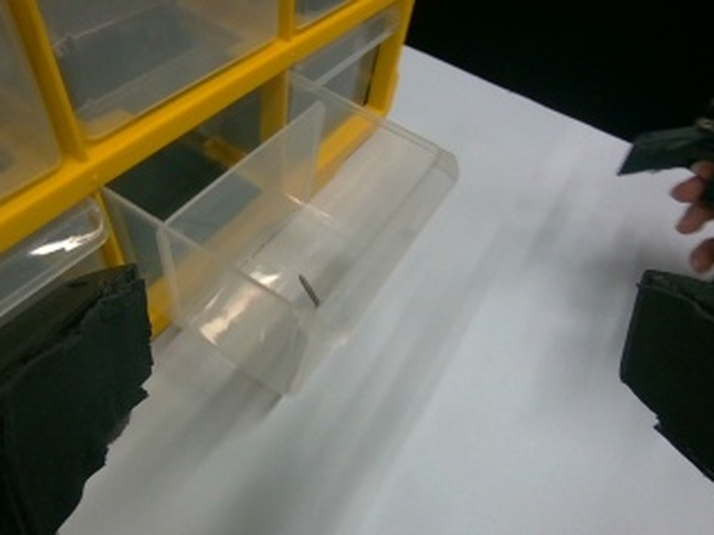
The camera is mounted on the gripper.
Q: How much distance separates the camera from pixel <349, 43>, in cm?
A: 28.4
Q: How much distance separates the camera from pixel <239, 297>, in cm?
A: 17.8
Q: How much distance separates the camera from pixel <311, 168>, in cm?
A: 28.4
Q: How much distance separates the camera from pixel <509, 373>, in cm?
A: 28.6
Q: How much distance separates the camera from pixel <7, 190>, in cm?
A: 14.9
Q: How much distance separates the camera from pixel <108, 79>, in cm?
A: 16.1
